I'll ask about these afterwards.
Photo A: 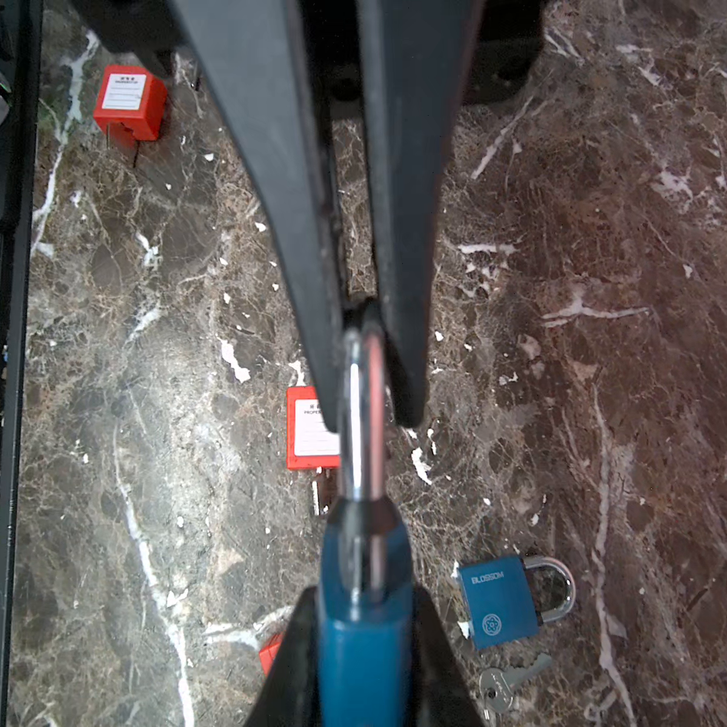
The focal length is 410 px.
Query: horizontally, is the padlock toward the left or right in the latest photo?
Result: right
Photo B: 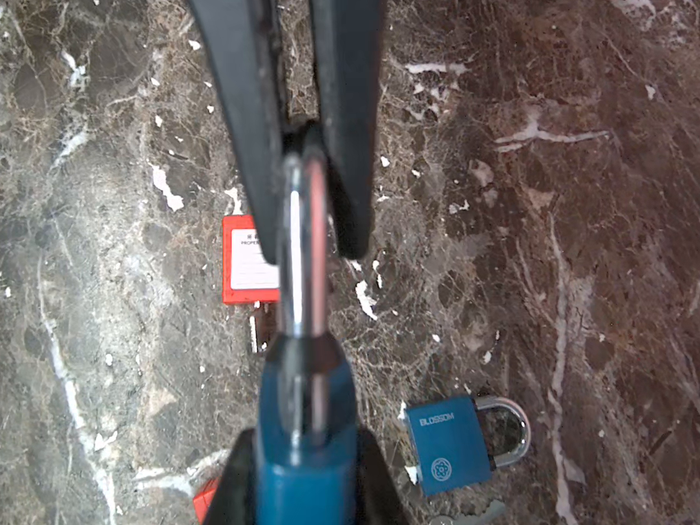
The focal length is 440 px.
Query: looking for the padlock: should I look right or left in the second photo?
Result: right
